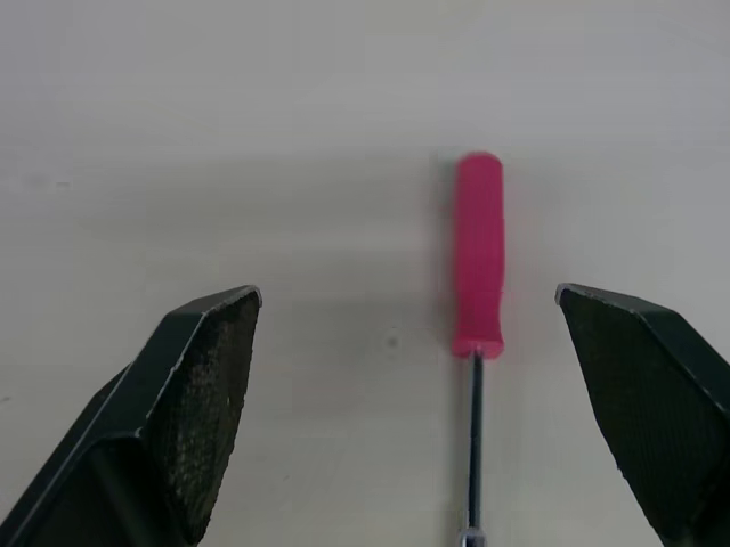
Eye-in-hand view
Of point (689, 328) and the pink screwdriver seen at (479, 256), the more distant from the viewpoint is the pink screwdriver seen at (479, 256).
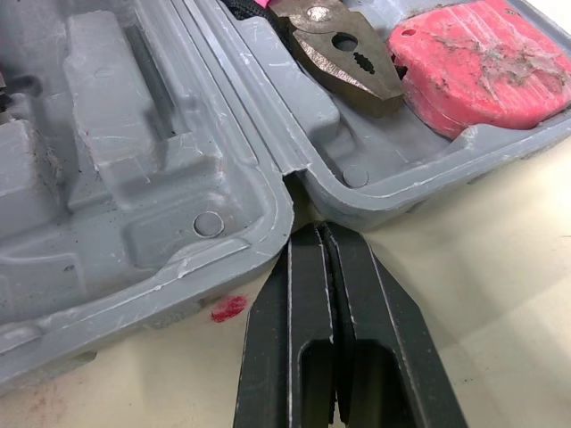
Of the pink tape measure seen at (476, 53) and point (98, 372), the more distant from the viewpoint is the pink tape measure seen at (476, 53).
